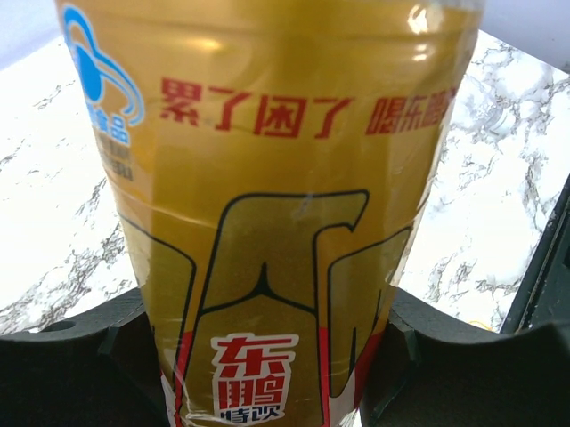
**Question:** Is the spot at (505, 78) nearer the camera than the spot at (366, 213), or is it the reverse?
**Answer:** the spot at (366, 213)

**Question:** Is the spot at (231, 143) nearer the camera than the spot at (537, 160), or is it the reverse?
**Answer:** the spot at (231, 143)

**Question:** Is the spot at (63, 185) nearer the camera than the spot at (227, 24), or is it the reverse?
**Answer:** the spot at (227, 24)

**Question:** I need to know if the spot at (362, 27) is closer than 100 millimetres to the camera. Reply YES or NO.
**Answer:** YES

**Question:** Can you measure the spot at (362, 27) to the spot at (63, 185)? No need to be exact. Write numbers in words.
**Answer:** four hundred sixty-three millimetres

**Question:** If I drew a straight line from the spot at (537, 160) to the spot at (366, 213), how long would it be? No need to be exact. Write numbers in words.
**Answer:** five hundred fifty-three millimetres

